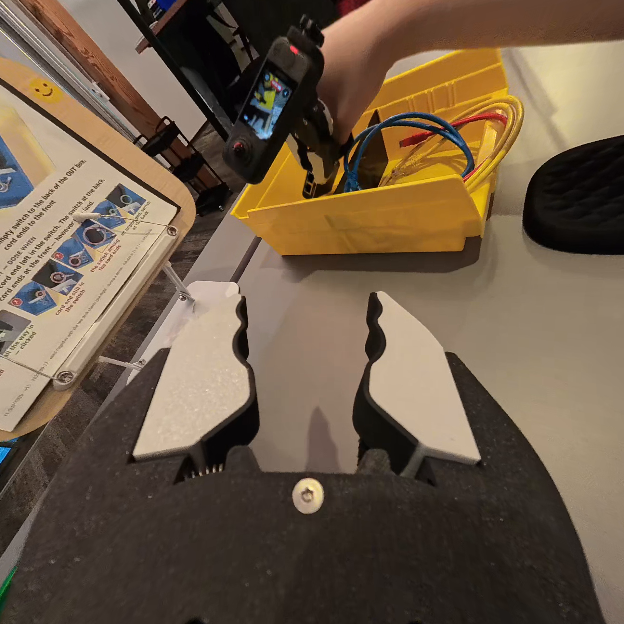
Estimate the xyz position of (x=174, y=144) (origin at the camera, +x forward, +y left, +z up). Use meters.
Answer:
(2.418, 1.268, 1.550)

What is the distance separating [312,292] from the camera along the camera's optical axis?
0.356 m

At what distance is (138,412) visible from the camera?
0.068m

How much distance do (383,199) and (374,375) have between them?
211 mm

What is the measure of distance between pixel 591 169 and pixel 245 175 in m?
0.320

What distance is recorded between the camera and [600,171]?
0.766ft

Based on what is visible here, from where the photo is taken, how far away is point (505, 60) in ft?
1.342

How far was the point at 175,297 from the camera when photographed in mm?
534

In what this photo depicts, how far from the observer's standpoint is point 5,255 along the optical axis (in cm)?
25.2

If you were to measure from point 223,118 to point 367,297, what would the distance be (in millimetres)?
3016

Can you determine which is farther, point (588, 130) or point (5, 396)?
point (588, 130)

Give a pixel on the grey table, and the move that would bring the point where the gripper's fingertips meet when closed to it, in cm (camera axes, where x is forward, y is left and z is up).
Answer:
(506, 337), offset (7.6, -16.5, -3.0)

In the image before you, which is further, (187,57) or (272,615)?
(187,57)

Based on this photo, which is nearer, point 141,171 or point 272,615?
point 272,615

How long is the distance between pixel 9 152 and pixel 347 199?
1.105 ft

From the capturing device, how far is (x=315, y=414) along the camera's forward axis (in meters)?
0.265

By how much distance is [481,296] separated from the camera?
247mm

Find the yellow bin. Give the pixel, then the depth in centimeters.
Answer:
(354, 223), 29.0 centimeters

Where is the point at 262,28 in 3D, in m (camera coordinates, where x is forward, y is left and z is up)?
(1.035, 0.197, 1.120)
